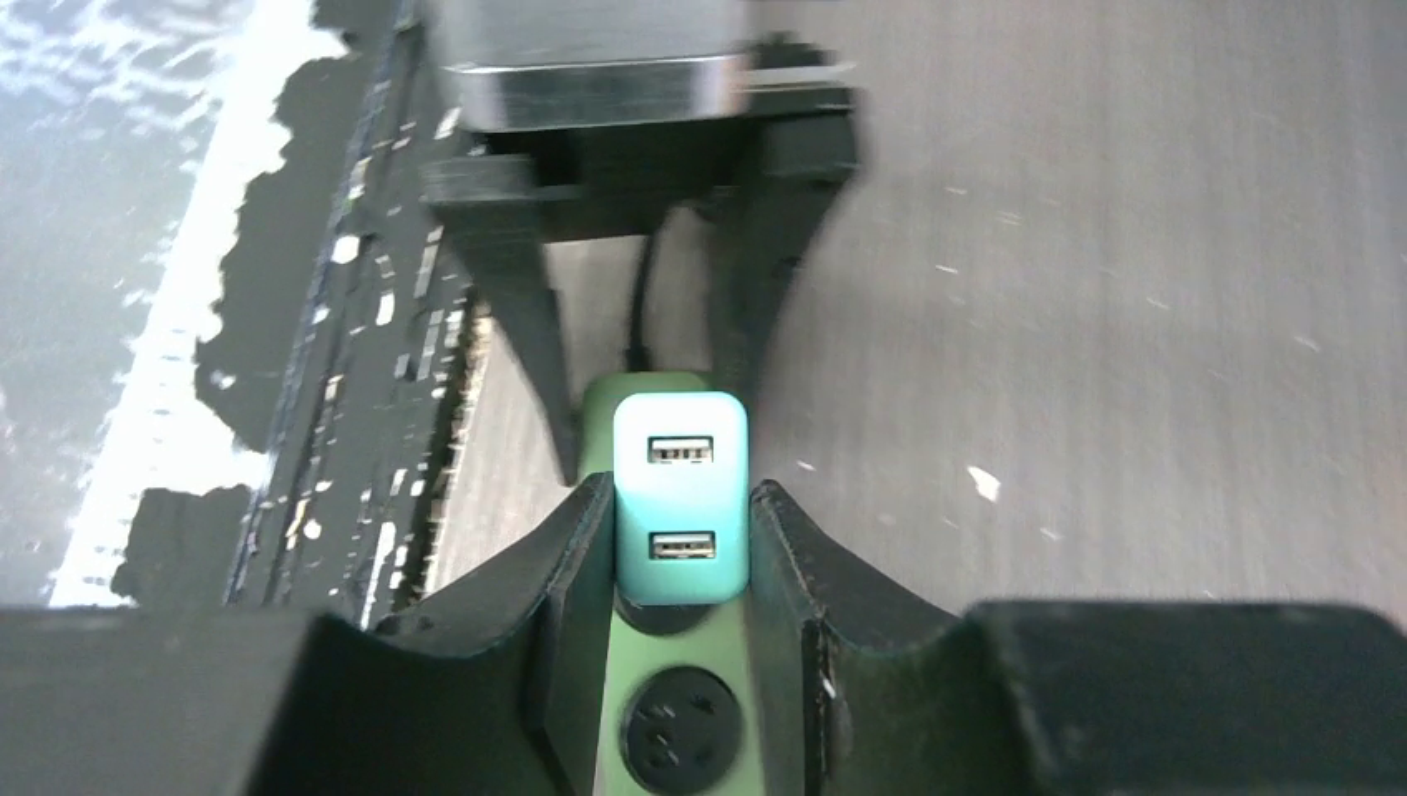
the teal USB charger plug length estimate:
0.039 metres
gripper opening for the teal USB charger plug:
0.024 metres
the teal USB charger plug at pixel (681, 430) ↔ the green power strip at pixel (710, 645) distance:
0.106 metres
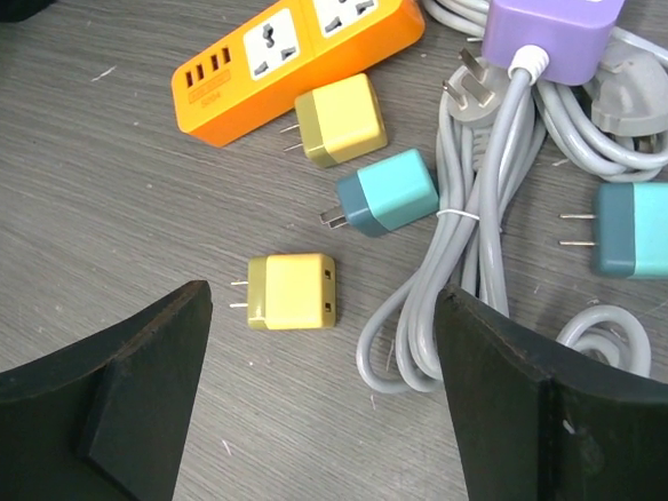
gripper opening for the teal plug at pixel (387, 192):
0.037 metres
